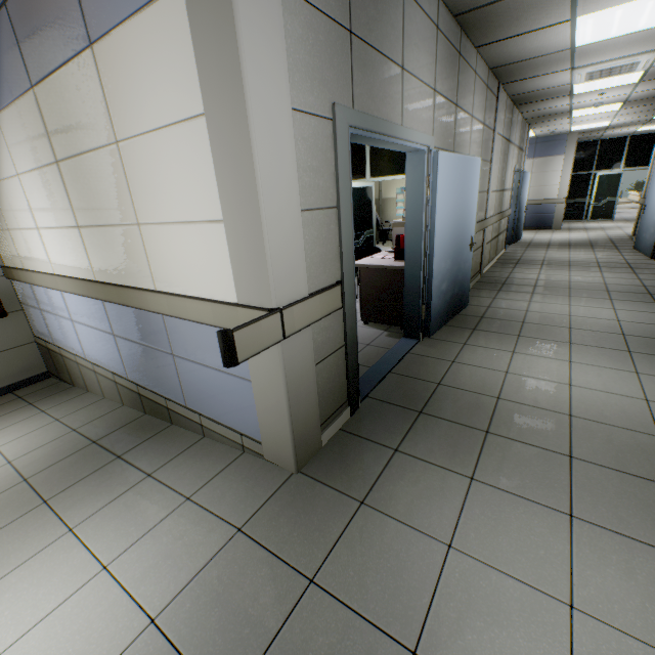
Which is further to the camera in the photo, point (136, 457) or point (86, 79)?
point (136, 457)

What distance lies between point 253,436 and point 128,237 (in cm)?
172

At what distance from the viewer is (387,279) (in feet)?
13.7

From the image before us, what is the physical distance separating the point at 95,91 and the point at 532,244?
11.1 m

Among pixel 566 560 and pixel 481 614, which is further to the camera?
pixel 566 560

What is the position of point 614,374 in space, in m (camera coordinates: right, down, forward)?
(2.65, 0.43, 3.02)

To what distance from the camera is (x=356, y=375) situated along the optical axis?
2.66 metres

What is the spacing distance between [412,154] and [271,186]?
2.30 metres

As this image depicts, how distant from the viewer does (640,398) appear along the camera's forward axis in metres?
2.66

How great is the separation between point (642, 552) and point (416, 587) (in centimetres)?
111

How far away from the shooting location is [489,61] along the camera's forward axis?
452 cm

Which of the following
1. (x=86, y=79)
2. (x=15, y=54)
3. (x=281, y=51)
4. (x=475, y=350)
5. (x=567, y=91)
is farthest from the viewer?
(x=567, y=91)

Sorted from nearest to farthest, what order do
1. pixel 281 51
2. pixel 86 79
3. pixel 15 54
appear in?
pixel 281 51, pixel 86 79, pixel 15 54

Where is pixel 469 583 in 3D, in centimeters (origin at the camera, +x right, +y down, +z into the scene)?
(65, 117, 149)

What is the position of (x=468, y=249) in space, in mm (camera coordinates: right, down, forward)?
(1944, -1081, 4523)

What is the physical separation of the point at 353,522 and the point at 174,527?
3.43 feet

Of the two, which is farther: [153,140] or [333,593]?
[153,140]

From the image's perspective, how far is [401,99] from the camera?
265 cm

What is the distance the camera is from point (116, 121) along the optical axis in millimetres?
2023

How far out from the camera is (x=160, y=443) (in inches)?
110

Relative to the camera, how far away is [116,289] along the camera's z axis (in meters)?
2.69

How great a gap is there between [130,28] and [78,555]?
2.85m

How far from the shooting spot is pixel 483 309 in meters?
4.87
